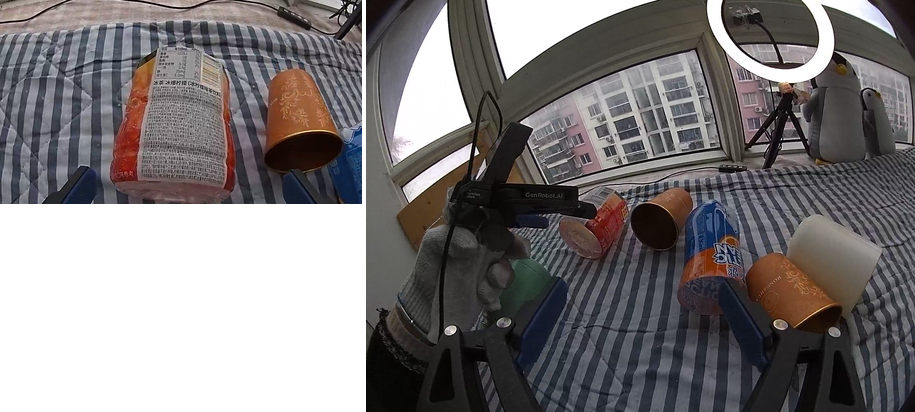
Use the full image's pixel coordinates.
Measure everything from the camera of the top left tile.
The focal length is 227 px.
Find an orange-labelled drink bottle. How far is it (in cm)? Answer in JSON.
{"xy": [173, 129], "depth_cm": 12.6}
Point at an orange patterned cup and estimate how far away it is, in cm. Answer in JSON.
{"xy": [297, 119], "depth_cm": 16.3}
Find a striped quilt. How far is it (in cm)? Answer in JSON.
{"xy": [5, 116], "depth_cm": 18.5}
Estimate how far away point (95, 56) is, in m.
0.237
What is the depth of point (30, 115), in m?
0.190
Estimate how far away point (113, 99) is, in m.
0.216
